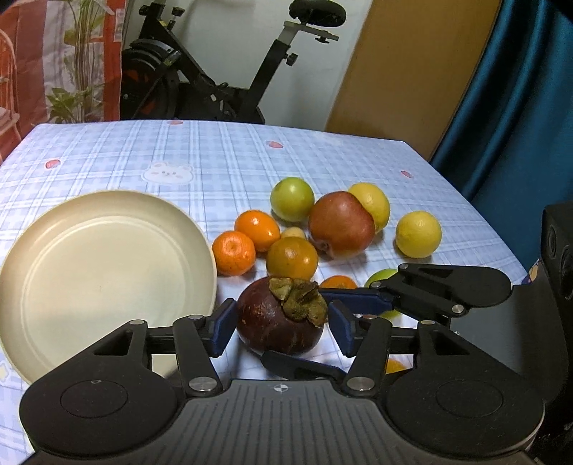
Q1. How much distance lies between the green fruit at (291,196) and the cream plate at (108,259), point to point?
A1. I'd say 18.4 centimetres.

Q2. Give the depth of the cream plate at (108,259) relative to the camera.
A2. Approximately 19.5 centimetres.

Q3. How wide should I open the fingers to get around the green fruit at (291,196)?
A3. I'd estimate 4.4 centimetres.

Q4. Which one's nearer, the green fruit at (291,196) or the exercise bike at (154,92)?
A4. Pretty sure it's the green fruit.

